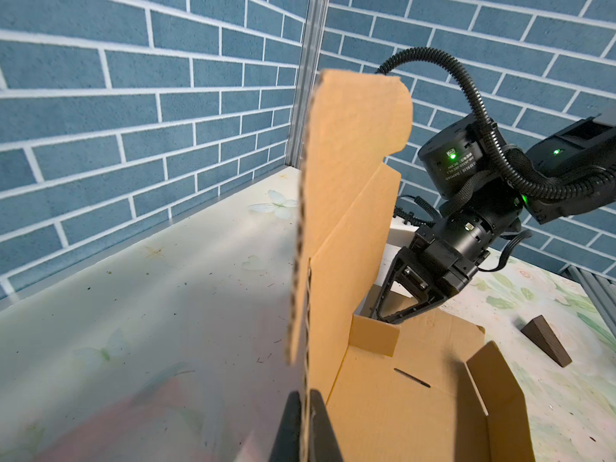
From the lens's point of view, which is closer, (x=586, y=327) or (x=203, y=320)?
(x=203, y=320)

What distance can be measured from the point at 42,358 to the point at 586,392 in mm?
612

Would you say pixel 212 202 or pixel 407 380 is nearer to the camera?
pixel 407 380

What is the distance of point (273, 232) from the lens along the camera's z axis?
1.483 feet

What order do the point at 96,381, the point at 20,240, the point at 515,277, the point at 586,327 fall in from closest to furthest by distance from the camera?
the point at 96,381 < the point at 20,240 < the point at 586,327 < the point at 515,277

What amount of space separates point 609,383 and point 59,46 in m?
0.748

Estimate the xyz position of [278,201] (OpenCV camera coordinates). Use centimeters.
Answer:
(-6.3, -5.6, 54.4)

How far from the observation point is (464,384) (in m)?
0.286

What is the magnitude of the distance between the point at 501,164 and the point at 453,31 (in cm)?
45.6

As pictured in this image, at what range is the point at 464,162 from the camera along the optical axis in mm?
251

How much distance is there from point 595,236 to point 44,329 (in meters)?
0.936

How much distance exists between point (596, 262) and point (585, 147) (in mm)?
545

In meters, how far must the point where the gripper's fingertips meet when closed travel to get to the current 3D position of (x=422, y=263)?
0.204

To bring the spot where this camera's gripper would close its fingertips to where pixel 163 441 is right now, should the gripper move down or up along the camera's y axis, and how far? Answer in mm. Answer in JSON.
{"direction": "down", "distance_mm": 100}

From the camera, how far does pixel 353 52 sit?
2.070 feet

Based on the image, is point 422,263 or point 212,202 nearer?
point 422,263

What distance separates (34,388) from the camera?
0.671ft

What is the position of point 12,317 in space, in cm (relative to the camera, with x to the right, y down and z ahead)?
(-29.3, 8.0, 24.7)

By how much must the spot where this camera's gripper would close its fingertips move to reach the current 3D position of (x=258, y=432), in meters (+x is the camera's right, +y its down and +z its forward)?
(-0.041, 0.106, 0.120)

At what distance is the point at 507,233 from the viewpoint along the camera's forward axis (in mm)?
297

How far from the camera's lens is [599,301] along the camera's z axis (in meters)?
0.511

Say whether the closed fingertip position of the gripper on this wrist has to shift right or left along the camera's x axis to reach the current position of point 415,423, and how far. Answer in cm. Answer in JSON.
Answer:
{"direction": "right", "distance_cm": 10.6}

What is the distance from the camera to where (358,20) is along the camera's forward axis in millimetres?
607

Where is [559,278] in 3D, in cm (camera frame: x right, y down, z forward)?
(53.5, 9.5, 55.3)

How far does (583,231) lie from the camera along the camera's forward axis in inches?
22.52

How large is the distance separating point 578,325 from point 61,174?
30.51 inches

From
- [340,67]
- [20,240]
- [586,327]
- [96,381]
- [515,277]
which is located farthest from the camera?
[340,67]
